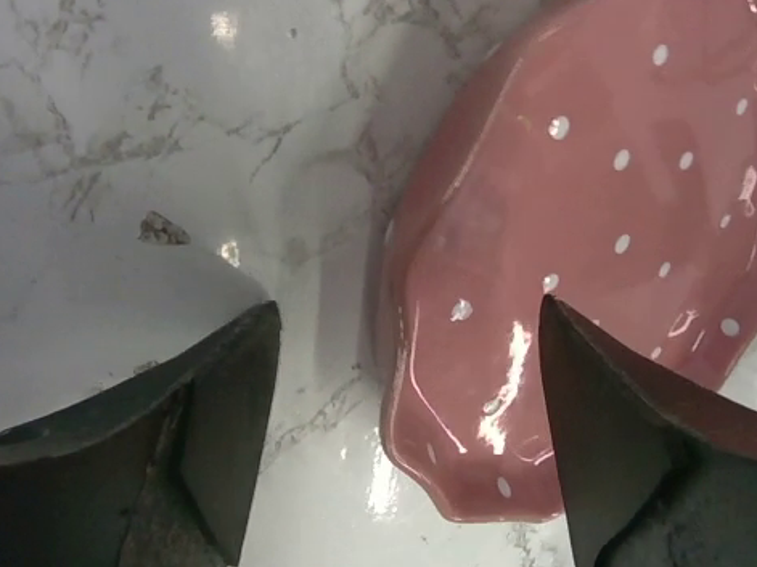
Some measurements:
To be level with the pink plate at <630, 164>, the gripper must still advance 5.6 cm.
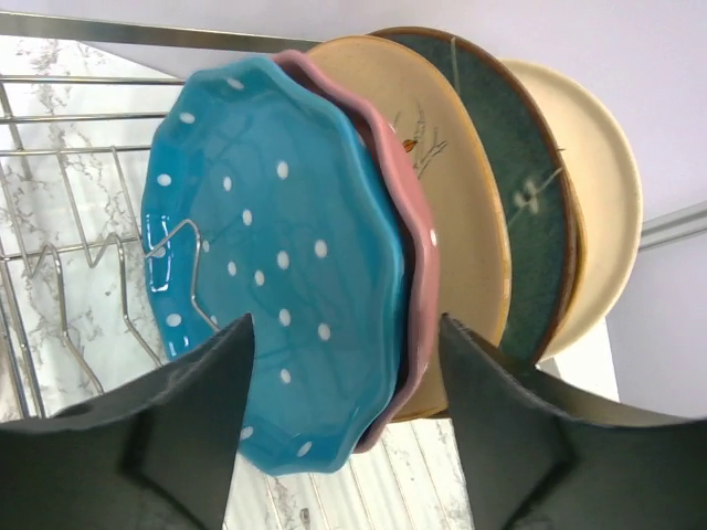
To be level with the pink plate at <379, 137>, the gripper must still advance 4.7 cm.
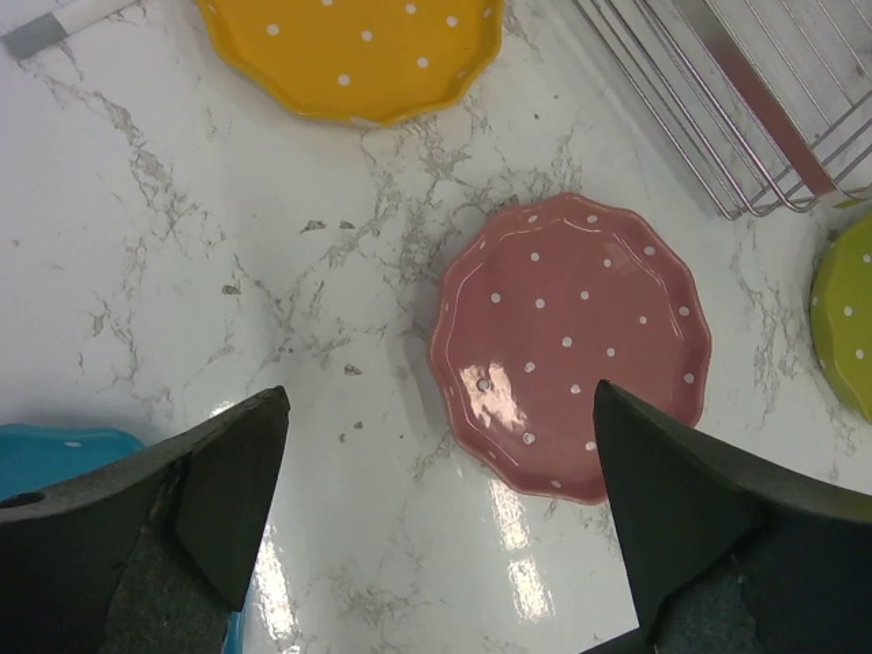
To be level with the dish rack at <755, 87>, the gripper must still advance 19.8 cm.
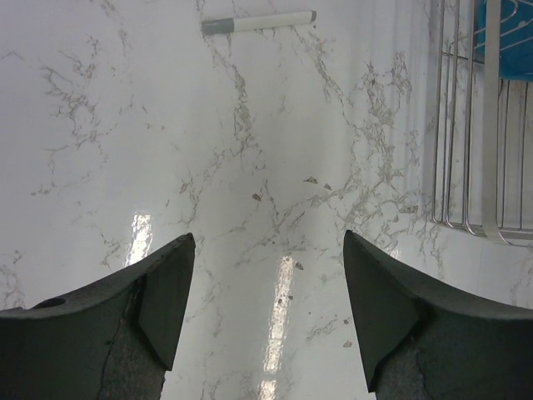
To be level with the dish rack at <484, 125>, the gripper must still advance 15.2 cm.
